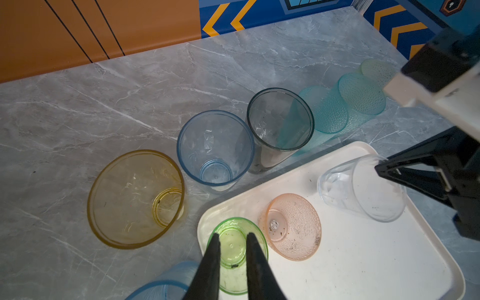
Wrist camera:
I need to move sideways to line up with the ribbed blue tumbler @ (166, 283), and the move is 5.2cm to the left.
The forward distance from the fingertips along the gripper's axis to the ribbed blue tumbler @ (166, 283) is 1.3cm.
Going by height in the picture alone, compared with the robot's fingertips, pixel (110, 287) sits lower.
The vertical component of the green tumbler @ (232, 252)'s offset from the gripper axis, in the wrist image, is 16.6cm down.
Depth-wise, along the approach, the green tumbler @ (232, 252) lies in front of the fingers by 10.4cm.
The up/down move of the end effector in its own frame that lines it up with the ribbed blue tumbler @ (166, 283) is 6.2cm down.
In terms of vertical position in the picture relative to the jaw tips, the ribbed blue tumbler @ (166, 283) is further down.
